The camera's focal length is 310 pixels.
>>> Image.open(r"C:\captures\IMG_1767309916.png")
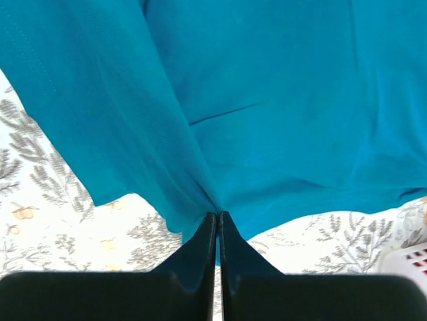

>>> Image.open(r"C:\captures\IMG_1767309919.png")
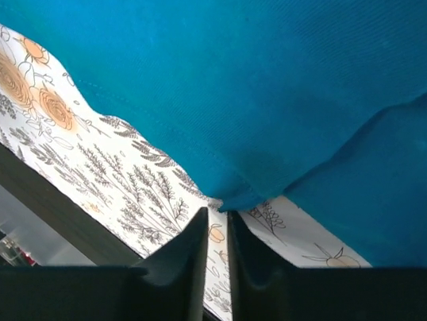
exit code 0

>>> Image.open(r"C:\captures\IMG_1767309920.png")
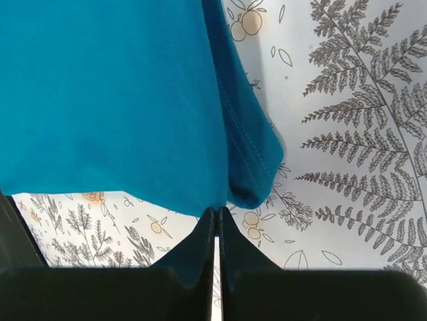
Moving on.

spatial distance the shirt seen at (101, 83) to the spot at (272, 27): 9.9 cm
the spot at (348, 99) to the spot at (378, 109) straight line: 1.3 cm
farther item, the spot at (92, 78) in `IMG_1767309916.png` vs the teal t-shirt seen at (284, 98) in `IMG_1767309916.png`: the teal t-shirt seen at (284, 98) in `IMG_1767309916.png`
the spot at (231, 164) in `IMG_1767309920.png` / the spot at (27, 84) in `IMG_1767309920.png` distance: 14.4 cm
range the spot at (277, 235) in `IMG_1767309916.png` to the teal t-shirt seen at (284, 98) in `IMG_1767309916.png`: 13.3 cm
